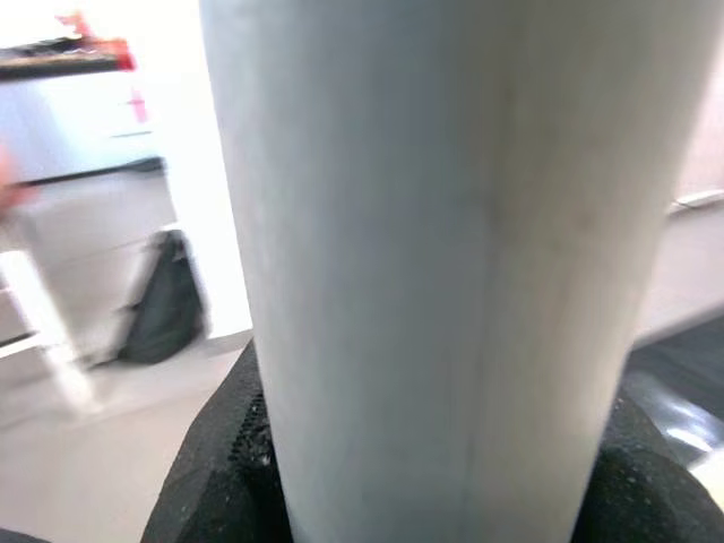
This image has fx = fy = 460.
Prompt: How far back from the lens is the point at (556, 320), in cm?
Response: 5.2 cm from the camera.

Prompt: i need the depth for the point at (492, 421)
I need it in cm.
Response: Somewhere near 5.8 cm.

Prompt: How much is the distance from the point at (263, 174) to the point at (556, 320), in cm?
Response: Roughly 3.8 cm.

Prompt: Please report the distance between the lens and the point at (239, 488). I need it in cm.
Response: Maybe 5.8 cm.

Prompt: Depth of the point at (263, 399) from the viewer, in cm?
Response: 6.7 cm, roughly.

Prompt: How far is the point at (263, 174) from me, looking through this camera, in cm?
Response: I'd say 5.2 cm.

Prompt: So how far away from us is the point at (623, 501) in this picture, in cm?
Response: It's roughly 6.0 cm from the lens.

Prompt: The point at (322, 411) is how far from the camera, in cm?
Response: It's roughly 6.0 cm from the lens.

